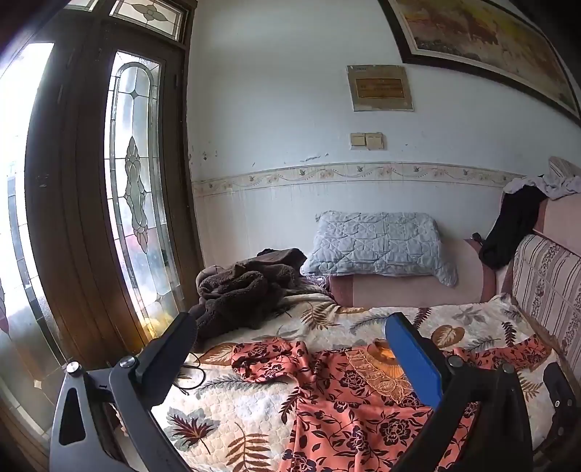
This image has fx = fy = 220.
**Looking at this photo, what's the depth of the point at x=161, y=259?**
1.076 m.

**The point at x=470, y=178 is how far from the camera?**
0.848 m.

**How far is the point at x=168, y=147 from where the picture was taken?**
1.044 m.

**At what distance from the camera does the point at x=266, y=59 appear?**
0.958 m.

**Estimate the distance from the camera to the point at x=233, y=107.**
1.119 m.

